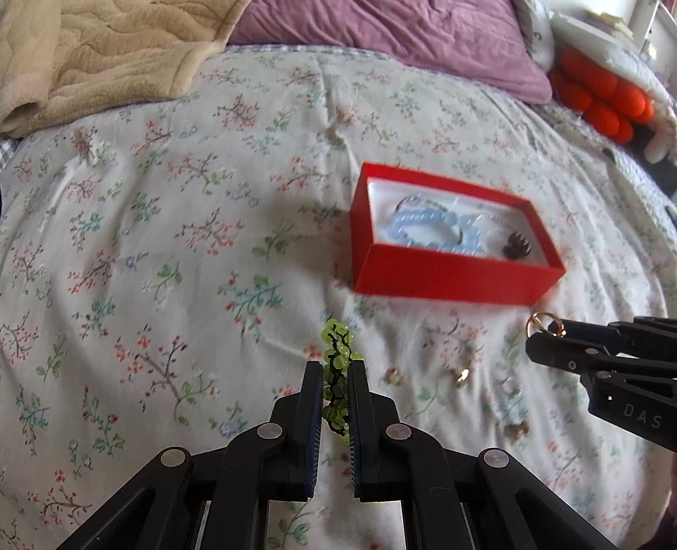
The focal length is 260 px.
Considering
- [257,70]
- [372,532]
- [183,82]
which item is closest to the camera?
[372,532]

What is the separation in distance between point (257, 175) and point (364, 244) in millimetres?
144

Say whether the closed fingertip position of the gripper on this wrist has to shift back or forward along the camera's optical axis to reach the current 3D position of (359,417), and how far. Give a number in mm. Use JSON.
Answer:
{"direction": "back", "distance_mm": 51}

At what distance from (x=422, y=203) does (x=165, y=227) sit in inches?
8.96

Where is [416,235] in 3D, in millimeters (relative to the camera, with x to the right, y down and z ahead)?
(59, -37, 227)

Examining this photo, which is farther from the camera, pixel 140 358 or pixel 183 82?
pixel 183 82

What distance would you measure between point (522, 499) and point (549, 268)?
22.2cm

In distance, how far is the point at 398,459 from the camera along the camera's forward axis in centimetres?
6.8

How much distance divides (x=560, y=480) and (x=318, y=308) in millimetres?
249

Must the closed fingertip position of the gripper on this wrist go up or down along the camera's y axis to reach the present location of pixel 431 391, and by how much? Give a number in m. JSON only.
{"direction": "down", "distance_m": 0.041}

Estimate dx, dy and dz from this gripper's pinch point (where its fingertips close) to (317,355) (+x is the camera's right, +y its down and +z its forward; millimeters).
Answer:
(-14, 12, 69)

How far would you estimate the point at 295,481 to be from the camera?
2.37 inches

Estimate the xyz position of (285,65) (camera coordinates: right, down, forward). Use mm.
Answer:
(-80, -327, 372)

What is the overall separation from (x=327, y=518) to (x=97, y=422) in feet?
0.542

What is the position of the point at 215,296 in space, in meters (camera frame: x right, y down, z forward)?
(-0.090, 0.009, 0.212)

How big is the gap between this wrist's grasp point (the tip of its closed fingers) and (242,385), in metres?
0.084

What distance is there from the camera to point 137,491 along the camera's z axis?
0.046 metres

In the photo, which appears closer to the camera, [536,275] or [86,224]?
[536,275]

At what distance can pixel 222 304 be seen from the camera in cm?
20.9

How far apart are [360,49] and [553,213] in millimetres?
460

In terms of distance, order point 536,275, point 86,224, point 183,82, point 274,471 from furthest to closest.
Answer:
point 183,82 → point 86,224 → point 536,275 → point 274,471

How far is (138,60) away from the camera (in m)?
0.340

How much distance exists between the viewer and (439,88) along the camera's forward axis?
0.425 m

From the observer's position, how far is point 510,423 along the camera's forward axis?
0.195 m

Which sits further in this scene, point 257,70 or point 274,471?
point 257,70

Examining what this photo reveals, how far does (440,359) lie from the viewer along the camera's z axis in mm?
217

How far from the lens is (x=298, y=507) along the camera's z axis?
14.3 cm
